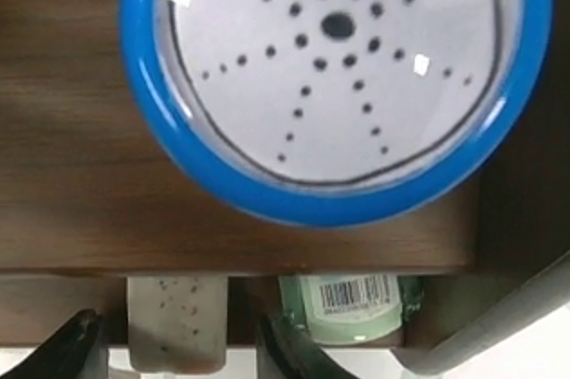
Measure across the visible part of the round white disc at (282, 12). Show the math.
Physical span ≈ 3.7 cm
Opposite edges: (121, 12), (552, 12)
Apparent span = 552 - 121 = 431 px
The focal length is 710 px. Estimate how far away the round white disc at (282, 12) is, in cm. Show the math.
Depth = focal length · physical span / apparent span = 710 · 3.7 / 431 = 6.1 cm
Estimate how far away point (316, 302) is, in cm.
13.8
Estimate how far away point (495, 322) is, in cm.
10.8
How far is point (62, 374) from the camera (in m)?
0.107
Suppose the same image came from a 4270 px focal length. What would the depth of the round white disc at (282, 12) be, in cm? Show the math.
Depth = focal length · physical span / apparent span = 4270 · 3.7 / 431 = 36.7 cm
